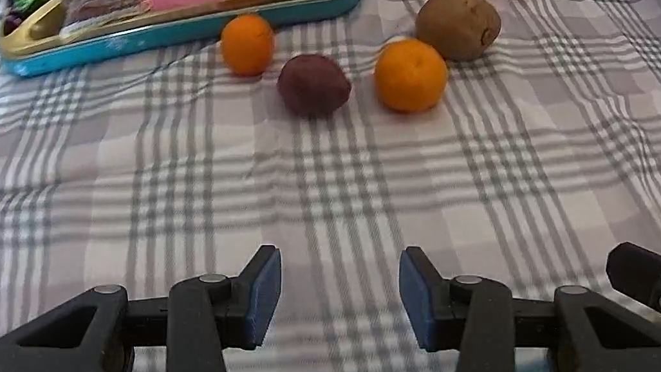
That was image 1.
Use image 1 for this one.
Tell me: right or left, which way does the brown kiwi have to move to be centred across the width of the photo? left
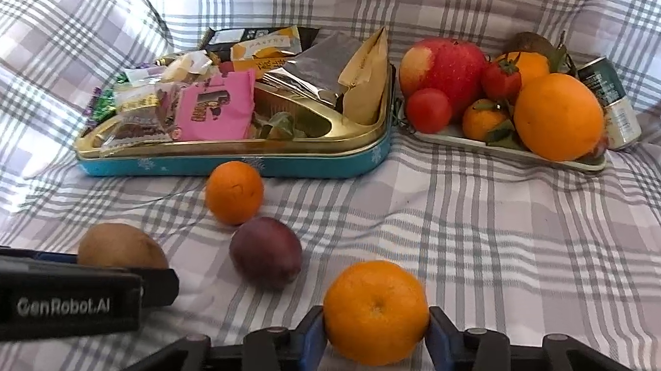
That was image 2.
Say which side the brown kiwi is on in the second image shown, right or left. left
